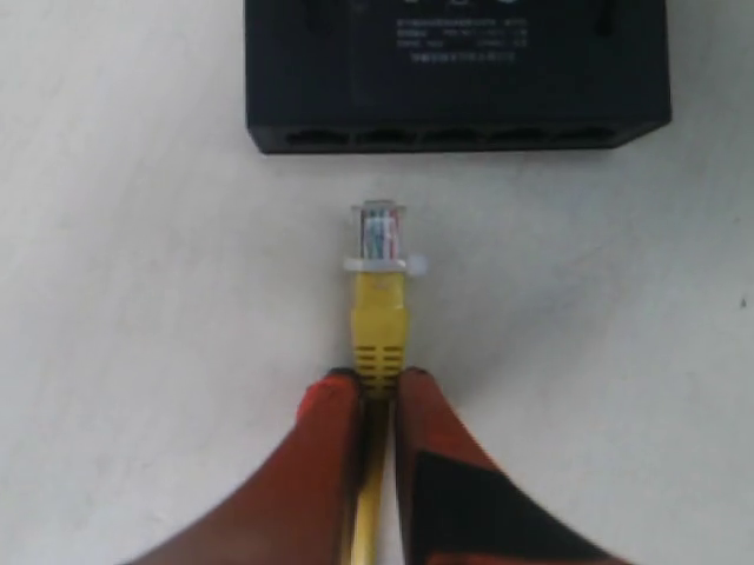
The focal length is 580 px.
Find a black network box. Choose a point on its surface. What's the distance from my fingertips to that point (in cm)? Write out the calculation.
Where the fingertips would meet: pixel (383, 410), depth: about 12.0 cm
Black network box: pixel (349, 75), depth: about 10.2 cm
Forward = object depth - fingertip depth = 10.2 - 12.0 = -1.8 cm
Right of the fingertips: about -0.6 cm
Down from the fingertips: about -6.4 cm
Total distance = sqrt(forward^2 + right^2 + down^2) = sqrt((-1.8)^2 + (-0.6)^2 + (-6.4)^2) = 6.7 cm
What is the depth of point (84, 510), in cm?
11.9
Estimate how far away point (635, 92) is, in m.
0.10
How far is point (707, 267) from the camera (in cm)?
12.9
